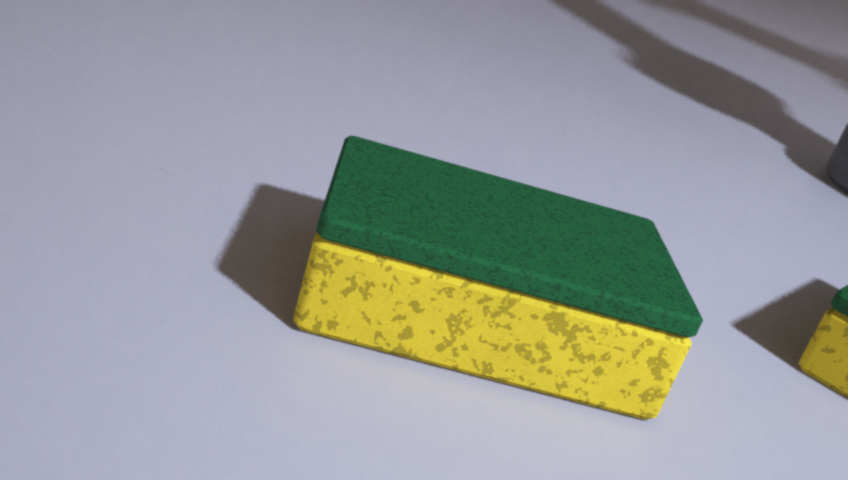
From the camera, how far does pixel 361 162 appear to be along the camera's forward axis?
25.1 cm

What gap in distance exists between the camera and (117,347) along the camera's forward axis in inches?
7.90

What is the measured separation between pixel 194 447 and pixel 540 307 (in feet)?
0.287

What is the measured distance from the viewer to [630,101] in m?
0.569

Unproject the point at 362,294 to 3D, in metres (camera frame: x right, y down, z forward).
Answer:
(-0.015, 0.013, 0.221)

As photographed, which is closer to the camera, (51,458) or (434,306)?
(51,458)

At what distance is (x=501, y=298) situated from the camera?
221mm

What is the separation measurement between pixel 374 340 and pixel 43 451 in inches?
3.28

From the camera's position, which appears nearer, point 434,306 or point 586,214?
point 434,306

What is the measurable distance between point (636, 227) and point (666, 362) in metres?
0.053

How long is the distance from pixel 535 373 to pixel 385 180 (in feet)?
0.209

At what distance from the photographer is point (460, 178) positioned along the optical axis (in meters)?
0.262

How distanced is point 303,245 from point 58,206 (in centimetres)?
6.8

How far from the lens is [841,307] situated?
0.910 ft

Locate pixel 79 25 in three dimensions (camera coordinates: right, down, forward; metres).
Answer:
(-0.147, -0.092, 0.393)

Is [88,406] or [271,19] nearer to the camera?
[88,406]

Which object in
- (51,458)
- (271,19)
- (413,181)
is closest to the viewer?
(51,458)

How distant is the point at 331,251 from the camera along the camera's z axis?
0.217 metres

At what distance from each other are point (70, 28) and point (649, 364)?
285 mm

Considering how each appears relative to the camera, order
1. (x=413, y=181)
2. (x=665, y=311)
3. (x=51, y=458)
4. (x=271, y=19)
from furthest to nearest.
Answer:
(x=271, y=19)
(x=413, y=181)
(x=665, y=311)
(x=51, y=458)

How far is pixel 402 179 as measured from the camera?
24.9 cm

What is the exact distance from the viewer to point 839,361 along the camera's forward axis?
0.280 metres

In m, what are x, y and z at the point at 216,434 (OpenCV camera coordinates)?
(-0.042, 0.039, 0.184)
